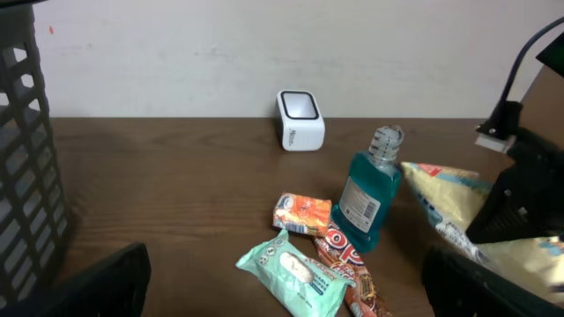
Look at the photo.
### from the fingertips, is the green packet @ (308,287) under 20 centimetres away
No

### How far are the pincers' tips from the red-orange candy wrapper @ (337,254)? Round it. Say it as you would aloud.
Thirty centimetres

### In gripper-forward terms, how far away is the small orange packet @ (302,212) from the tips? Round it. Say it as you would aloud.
Twenty-four centimetres

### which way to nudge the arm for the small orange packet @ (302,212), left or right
Right

